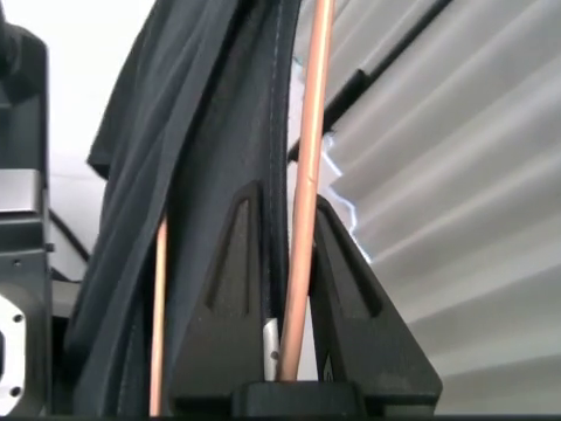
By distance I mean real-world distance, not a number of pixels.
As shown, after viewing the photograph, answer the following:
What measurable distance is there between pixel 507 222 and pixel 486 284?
192mm

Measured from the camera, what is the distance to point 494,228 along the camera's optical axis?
1.181m

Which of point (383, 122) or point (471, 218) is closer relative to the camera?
point (471, 218)

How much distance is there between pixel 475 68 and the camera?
1249mm

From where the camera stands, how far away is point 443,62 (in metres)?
1.355

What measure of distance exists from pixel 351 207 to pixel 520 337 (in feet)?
2.616

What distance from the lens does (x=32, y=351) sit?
0.307 meters

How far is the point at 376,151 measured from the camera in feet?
5.066

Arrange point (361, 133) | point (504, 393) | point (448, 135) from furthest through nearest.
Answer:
1. point (361, 133)
2. point (448, 135)
3. point (504, 393)

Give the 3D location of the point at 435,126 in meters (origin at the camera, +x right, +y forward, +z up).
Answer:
(0.540, 1.375, 0.294)

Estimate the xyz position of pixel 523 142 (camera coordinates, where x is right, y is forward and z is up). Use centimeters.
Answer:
(68.4, 112.6, 19.4)

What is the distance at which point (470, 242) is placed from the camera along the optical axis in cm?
124.1

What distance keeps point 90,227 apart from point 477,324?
3.955 feet

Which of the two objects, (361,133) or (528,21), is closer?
(528,21)

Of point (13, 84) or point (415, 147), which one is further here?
point (415, 147)

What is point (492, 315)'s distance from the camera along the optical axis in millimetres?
1150

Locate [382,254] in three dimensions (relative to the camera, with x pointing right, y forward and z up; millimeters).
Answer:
(394, 1515, -171)

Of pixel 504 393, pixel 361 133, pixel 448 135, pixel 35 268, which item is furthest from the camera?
pixel 361 133

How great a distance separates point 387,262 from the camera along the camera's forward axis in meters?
1.475

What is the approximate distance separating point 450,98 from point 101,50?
1316 mm

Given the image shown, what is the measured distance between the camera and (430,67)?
1399 millimetres

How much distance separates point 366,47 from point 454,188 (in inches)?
29.16

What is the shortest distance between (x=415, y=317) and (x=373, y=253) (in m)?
0.302
